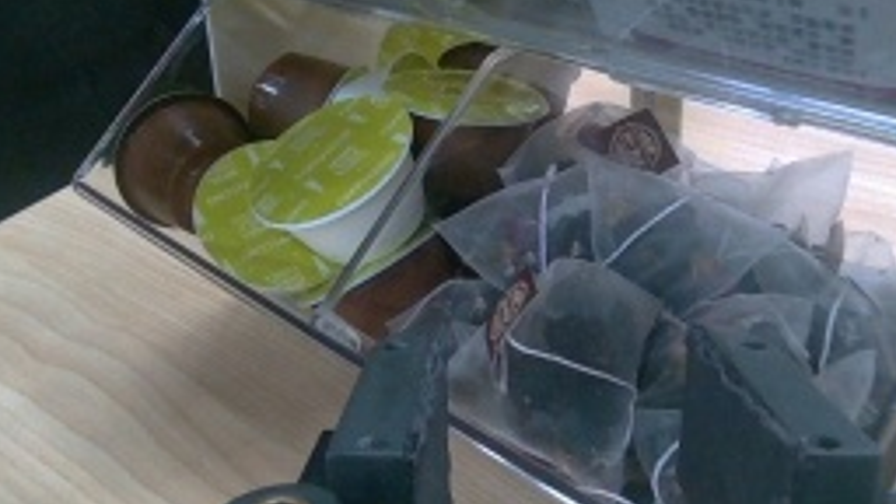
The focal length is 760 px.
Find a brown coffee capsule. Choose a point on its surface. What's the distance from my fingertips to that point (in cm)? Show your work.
Where the fingertips would meet: at (562, 386), depth ≈ 11.2 cm
Brown coffee capsule: at (295, 85), depth ≈ 27.5 cm
Ahead = object depth - fingertip depth = 27.5 - 11.2 = 16.3 cm
Right of the fingertips ≈ -8.4 cm
Down from the fingertips ≈ -10.0 cm
Straight-line distance = √(ahead² + right² + down²) = √(16.3² + (-8.4)² + (-10.0)²) = 20.9 cm
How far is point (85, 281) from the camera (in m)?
0.353
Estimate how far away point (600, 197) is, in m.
0.205
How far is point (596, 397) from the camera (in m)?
0.176
